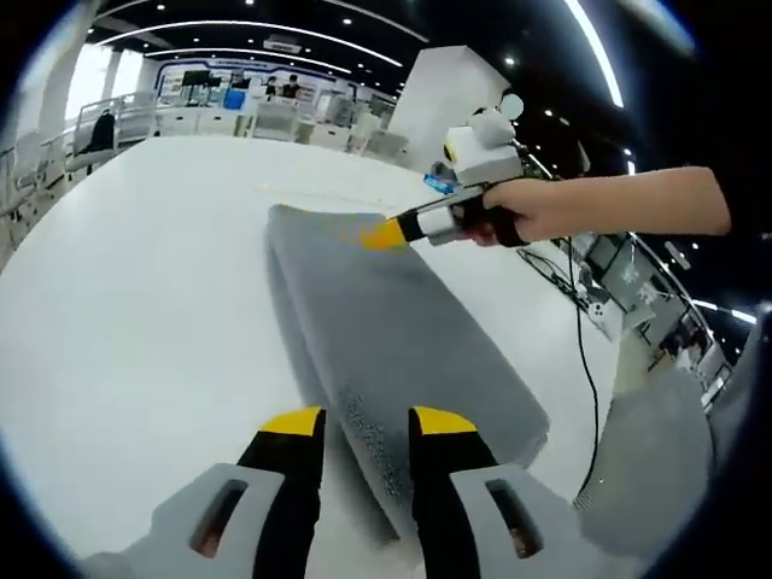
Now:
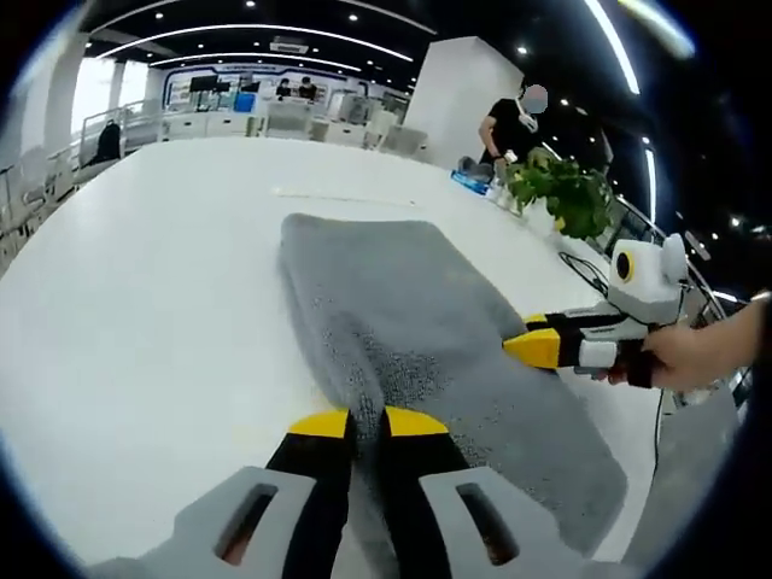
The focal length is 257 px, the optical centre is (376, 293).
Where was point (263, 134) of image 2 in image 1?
[251, 133]
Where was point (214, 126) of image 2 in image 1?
[204, 122]
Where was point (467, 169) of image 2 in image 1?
[439, 174]
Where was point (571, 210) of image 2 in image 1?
hidden
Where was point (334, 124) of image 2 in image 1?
[320, 126]
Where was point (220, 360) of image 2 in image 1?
[229, 291]
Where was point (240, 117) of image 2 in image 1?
[230, 115]
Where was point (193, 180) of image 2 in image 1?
[197, 174]
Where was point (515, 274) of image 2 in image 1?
[461, 260]
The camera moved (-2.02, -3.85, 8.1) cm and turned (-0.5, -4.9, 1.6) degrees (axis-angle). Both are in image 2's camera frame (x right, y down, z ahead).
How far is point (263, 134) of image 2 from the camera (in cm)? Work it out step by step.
Same point in image 1: (251, 133)
Lens distortion: too large to triangulate
Depth by eye ≈ 194.4 cm
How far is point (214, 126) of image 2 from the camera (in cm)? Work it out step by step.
Same point in image 1: (204, 122)
Lens distortion: too large to triangulate
Depth by eye ≈ 161.7 cm
